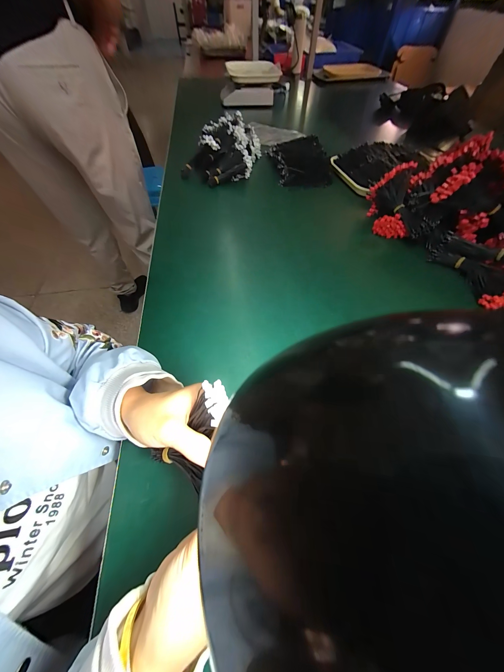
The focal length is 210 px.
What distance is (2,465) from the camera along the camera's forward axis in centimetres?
17.0

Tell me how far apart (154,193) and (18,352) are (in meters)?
1.261

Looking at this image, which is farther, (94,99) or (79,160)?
(79,160)

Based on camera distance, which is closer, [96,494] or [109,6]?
[96,494]

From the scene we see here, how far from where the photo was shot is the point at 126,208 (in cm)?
73.2

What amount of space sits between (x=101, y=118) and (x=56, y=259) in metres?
1.457

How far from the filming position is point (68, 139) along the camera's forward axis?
0.556 metres

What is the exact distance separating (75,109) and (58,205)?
0.339 m

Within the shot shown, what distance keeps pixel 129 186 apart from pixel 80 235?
0.336 meters

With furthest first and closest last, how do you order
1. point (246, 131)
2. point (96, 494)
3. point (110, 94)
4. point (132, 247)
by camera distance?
point (132, 247), point (246, 131), point (110, 94), point (96, 494)

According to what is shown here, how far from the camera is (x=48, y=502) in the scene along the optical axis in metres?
0.208

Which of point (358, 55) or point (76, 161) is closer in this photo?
point (76, 161)

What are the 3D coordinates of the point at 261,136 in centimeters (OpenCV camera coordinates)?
(3.8, -77.2, 83.3)

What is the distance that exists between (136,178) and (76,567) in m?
0.943

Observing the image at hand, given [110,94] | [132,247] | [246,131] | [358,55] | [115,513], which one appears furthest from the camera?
[358,55]

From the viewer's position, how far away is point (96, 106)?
0.534 meters

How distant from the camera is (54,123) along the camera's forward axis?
0.526m

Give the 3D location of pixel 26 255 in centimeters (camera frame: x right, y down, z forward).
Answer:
(-157.9, -56.1, 150.4)

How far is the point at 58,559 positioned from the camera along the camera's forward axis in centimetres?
27.5

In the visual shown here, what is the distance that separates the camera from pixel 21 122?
52.6 cm

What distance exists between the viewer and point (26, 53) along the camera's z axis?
440 mm

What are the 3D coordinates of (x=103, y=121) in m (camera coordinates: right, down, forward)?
(-0.386, -0.558, 0.560)

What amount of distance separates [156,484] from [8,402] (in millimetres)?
156
